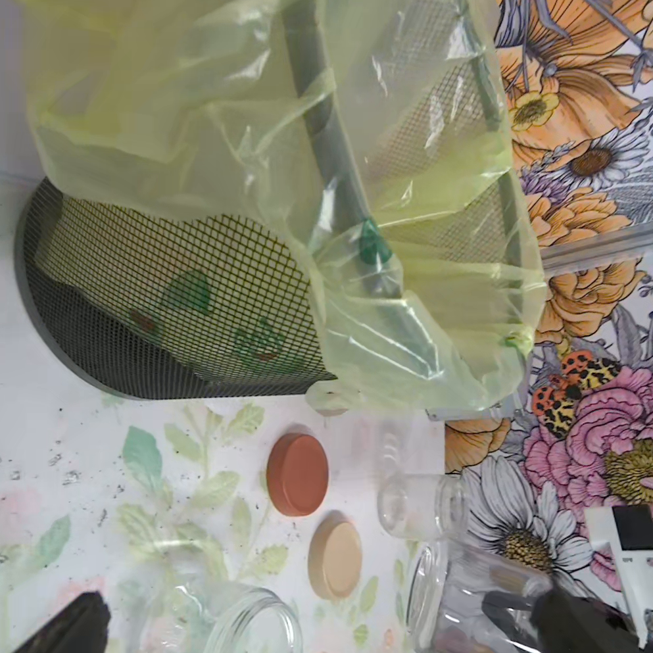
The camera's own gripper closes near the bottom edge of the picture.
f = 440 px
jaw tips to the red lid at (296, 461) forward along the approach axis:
312 mm
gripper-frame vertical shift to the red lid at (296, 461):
203 mm down
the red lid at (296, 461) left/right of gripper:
left
